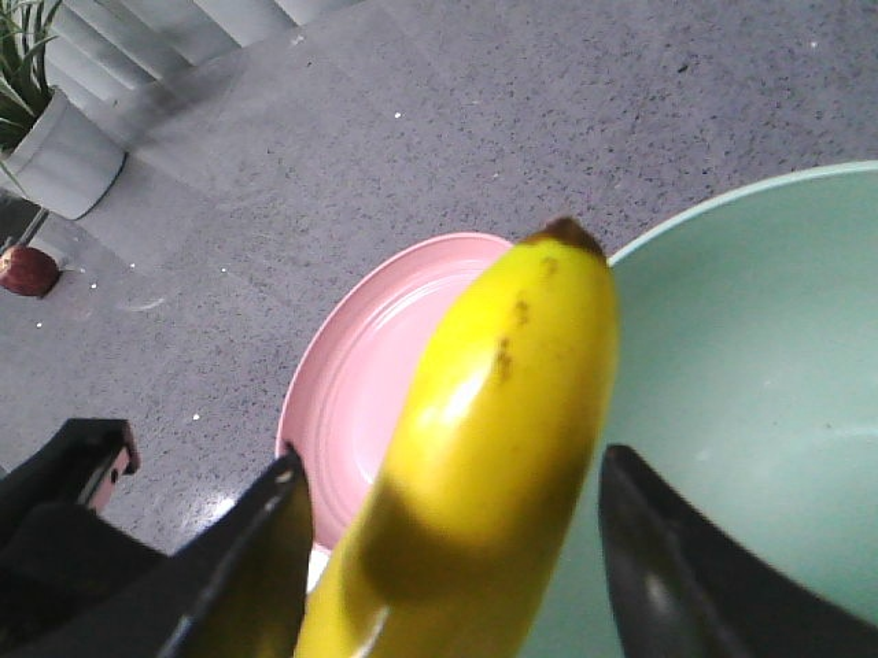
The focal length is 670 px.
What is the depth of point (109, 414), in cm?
63.7
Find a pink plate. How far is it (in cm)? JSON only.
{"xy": [346, 396], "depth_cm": 43.0}
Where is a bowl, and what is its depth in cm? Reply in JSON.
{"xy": [745, 398], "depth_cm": 25.3}
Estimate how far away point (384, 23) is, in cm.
73.0
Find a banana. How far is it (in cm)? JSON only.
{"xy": [436, 572], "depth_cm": 11.0}
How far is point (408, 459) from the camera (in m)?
0.115
